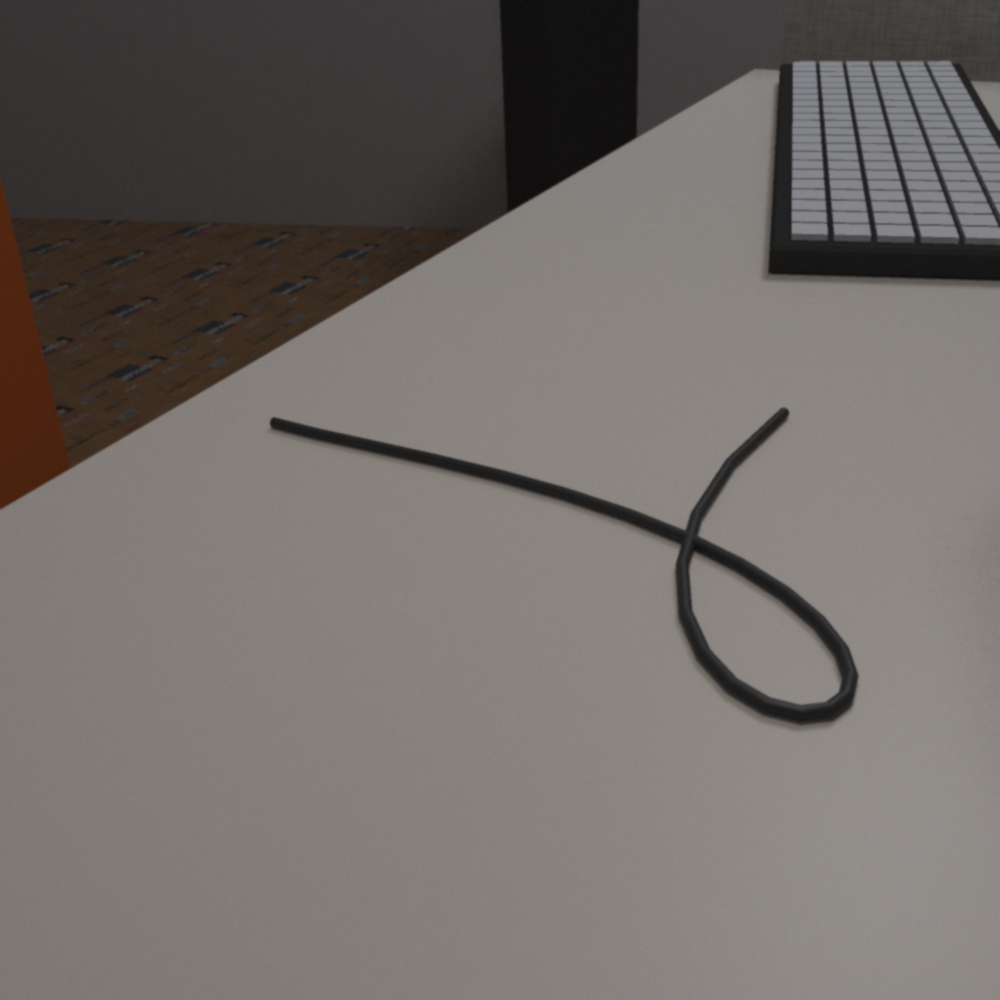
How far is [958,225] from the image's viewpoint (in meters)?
0.578

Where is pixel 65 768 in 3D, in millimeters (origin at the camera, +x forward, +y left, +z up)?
(294, 103, -64)

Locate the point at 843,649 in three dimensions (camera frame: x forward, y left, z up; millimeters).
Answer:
(316, -88, -38)

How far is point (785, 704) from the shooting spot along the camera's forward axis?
298 millimetres

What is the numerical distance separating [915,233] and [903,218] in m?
0.014

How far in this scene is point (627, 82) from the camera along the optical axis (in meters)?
2.604

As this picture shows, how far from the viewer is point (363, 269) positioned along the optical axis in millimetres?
3510

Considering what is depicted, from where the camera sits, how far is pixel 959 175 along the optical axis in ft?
2.101

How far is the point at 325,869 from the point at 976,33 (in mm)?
964

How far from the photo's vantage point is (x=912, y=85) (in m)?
0.833

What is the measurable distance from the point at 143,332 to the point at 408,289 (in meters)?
2.739

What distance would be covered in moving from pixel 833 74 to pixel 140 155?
341.7 cm

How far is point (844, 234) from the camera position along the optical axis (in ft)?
1.852

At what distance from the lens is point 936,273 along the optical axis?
0.555 metres

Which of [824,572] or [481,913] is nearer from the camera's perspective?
[481,913]

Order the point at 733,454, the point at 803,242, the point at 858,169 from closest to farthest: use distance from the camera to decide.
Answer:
the point at 733,454, the point at 803,242, the point at 858,169

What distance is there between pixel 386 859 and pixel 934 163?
55.0cm

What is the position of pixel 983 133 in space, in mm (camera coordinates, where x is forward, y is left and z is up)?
(713, -278, 211)

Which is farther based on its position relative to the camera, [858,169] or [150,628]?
[858,169]

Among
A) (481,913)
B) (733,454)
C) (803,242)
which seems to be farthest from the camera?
(803,242)

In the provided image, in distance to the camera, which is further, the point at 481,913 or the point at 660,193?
the point at 660,193

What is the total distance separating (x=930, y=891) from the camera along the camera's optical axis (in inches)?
9.89

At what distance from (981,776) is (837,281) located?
1.072ft
